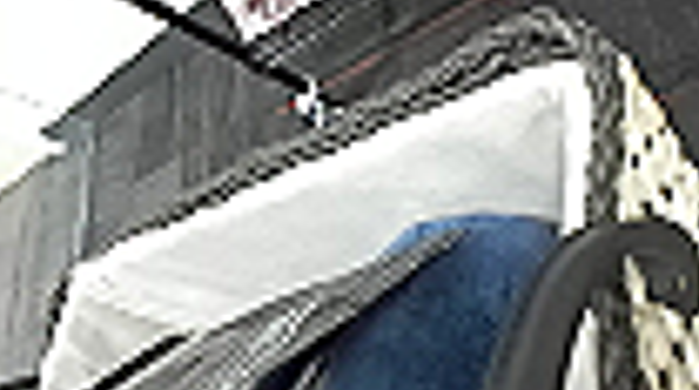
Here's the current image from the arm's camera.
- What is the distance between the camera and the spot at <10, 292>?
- Roughly 2.02 metres.
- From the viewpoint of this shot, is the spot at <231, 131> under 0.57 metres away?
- no
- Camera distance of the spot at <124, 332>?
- Maybe 0.42 metres.
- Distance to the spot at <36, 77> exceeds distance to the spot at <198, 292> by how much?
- 1.25 metres behind.
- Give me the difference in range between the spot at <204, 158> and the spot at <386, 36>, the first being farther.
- About 0.33 metres.
